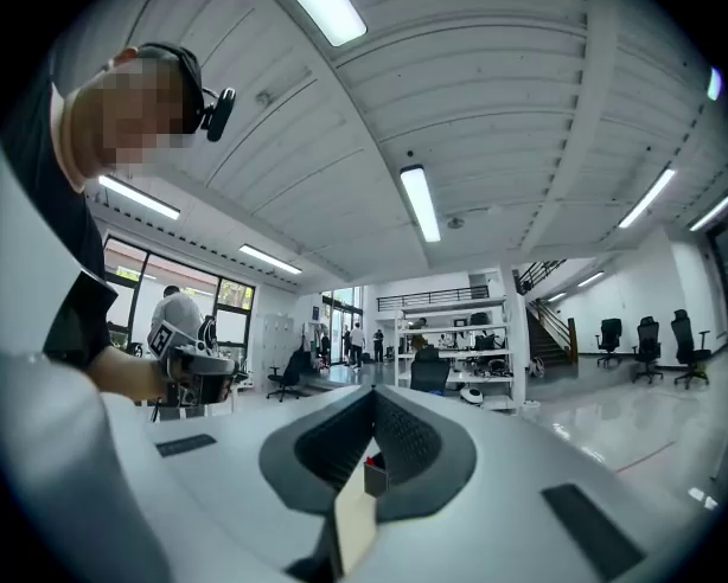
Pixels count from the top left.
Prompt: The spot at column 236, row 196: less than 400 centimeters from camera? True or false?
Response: true

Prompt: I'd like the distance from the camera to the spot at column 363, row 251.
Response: about 320 centimeters

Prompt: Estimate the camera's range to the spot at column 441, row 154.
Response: about 135 centimeters

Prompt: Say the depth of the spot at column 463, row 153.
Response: about 130 centimeters

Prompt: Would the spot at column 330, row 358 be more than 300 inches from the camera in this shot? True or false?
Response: false

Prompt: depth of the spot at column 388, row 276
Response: about 383 centimeters

